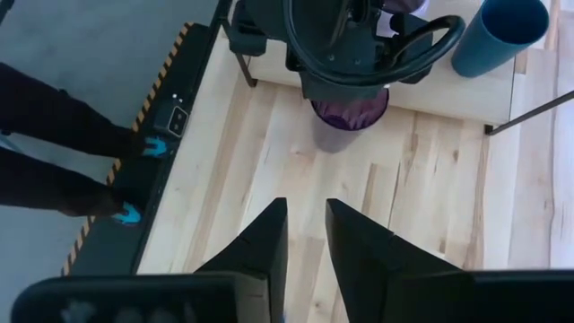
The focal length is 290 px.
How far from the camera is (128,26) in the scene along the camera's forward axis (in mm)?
1483

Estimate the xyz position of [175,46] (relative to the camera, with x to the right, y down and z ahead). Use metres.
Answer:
(-0.536, -0.568, 1.434)

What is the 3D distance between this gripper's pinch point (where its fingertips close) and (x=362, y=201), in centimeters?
37.4

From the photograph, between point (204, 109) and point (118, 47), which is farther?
point (118, 47)

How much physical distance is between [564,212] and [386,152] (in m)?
0.275

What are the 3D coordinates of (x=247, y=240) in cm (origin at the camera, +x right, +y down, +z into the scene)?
(-0.9, 1.9, 7.2)

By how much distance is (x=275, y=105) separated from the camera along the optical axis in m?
0.509

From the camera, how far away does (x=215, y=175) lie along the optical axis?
0.488 m

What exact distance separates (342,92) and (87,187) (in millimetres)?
1097

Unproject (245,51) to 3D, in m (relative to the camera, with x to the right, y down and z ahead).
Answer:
(-0.035, -0.100, 0.265)

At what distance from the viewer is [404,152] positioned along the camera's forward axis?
47.5 cm

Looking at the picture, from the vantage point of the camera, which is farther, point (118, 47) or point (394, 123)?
point (118, 47)

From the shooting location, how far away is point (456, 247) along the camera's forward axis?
438 millimetres

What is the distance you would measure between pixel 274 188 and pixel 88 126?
33.88 inches

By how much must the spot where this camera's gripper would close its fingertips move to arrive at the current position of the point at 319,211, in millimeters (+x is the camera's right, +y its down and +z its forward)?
(46, 60, 355)

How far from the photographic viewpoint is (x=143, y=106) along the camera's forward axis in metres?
1.388

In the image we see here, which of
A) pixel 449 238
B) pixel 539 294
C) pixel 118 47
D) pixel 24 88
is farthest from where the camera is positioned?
pixel 118 47

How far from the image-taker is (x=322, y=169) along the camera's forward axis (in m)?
0.479

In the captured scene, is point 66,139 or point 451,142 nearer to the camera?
point 451,142

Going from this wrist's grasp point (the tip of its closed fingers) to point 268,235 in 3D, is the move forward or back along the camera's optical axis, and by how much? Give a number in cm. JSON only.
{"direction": "back", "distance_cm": 3.5}

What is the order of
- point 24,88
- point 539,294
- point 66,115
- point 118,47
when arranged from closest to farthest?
point 539,294, point 24,88, point 66,115, point 118,47

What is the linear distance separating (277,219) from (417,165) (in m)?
0.441

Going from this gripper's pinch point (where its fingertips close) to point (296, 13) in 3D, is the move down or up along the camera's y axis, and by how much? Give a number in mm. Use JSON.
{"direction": "up", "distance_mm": 106}

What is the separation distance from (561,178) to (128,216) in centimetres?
135.2

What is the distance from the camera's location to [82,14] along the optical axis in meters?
1.522

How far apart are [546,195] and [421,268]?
0.535 m

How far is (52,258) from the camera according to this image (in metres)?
1.207
